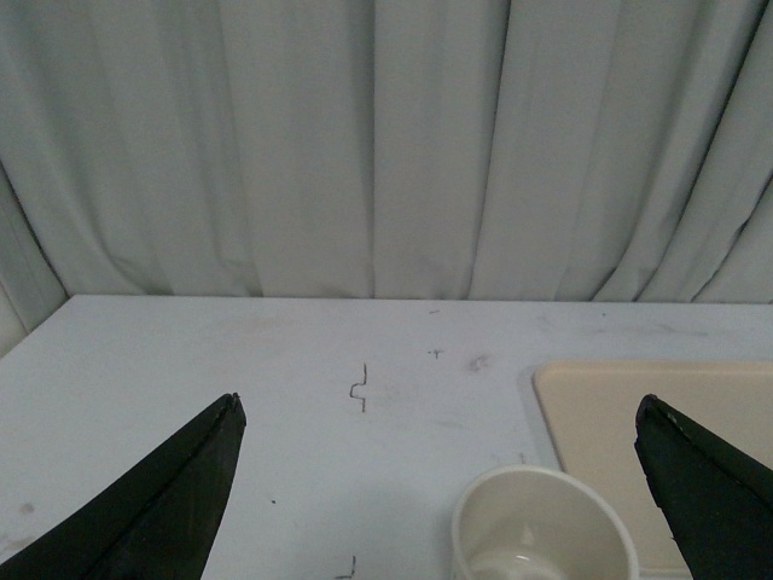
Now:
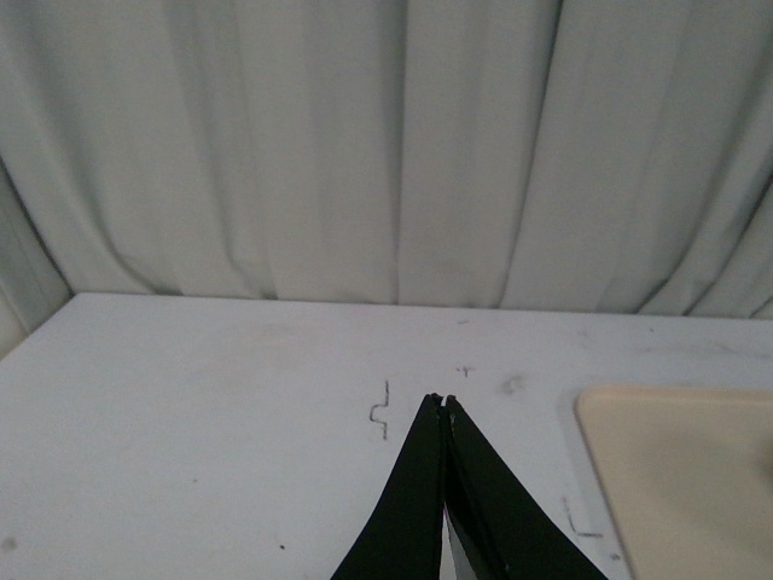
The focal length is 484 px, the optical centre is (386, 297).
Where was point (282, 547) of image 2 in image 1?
[273, 502]
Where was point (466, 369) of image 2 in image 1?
[437, 351]
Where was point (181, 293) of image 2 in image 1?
[173, 292]
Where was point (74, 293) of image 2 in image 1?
[70, 295]
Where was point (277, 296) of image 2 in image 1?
[262, 293]
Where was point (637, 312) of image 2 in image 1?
[591, 299]
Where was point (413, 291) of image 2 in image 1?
[388, 285]
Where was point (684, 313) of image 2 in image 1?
[633, 299]
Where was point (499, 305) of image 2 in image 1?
[467, 296]
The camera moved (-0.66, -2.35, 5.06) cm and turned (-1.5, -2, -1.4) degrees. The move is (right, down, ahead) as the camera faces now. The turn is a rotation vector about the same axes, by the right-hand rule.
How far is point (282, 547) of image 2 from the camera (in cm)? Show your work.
Same point in image 1: (273, 502)
Lens distortion: small
Without the rotation = (273, 502) rotated by (1.5, 2, 1.4) degrees = (287, 483)
Shift in y = 483 - 547 = -64 px
Pixels from centre = 483 - 297 = 186 px
Depth = (focal length * move down - pixels from centre * move ahead) / shift = (484 * (-2.35) - 186 * 5.06) / (-64) = (-1137.4 - 941.16) / (-64) = -2078.56 / (-64) = 32.5 cm
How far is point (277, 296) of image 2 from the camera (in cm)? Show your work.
Same point in image 1: (262, 293)
Lens distortion: small
Without the rotation = (262, 293) rotated by (1.5, 2, 1.4) degrees = (280, 278)
Shift in y = 278 - 296 = -18 px
Pixels from centre = 278 - 297 = -19 px
Depth = (focal length * move down - pixels from centre * move ahead) / shift = (484 * (-2.35) - (-19) * 5.06) / (-18) = (-1137.4 - (-96.14)) / (-18) = -1041.26 / (-18) = 57.8 cm
